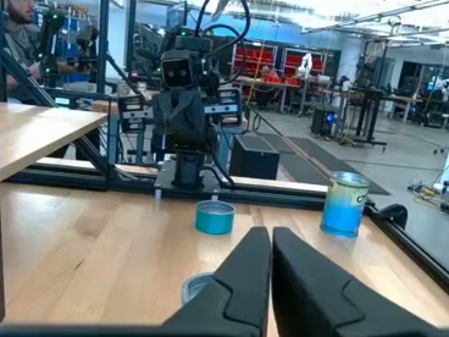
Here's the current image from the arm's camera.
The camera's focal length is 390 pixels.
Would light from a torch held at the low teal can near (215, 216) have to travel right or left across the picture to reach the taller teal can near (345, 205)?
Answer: right
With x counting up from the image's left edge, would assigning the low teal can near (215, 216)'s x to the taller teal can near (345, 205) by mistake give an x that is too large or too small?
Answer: too small
